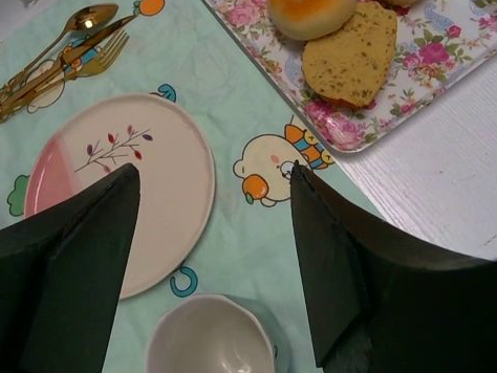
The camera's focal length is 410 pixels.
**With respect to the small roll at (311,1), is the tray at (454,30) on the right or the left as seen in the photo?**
right

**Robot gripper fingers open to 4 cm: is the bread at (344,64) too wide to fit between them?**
yes

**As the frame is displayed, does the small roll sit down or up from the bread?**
up

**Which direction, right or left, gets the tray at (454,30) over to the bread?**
left

